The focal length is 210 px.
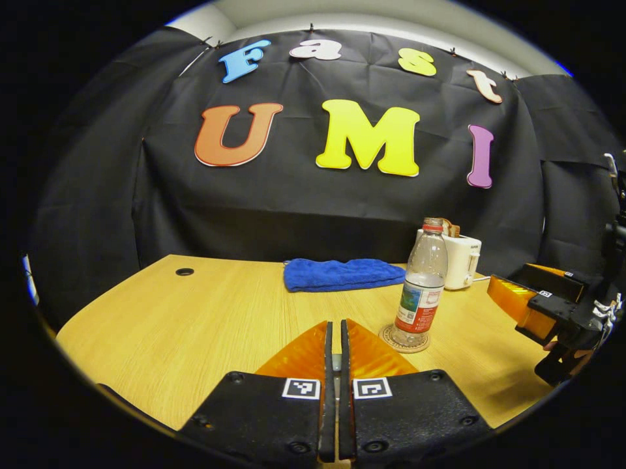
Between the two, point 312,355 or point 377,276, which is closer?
point 312,355

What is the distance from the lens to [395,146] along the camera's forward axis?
590 mm

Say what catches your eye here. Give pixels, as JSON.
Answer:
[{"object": "coaster", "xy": [385, 337]}, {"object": "water bottle", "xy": [422, 286]}]

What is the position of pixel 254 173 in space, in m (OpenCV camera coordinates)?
(-0.187, -0.216, 0.614)

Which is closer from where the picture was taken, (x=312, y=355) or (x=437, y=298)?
(x=312, y=355)

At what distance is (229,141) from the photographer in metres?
0.598

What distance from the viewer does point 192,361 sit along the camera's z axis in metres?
0.200

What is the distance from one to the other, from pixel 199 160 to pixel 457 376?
0.884 metres

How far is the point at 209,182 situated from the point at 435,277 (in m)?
0.672

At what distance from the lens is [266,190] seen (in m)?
0.621

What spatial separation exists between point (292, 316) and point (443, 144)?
2.515ft

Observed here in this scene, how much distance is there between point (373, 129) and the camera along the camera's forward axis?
23.03 inches

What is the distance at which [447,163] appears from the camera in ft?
1.903

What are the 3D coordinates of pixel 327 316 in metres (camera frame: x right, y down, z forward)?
(0.025, 0.178, 0.372)

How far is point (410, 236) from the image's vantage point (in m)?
0.652

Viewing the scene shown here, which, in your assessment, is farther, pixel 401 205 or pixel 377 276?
pixel 401 205

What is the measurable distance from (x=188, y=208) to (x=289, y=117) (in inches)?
18.99

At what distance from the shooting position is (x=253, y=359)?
233 mm
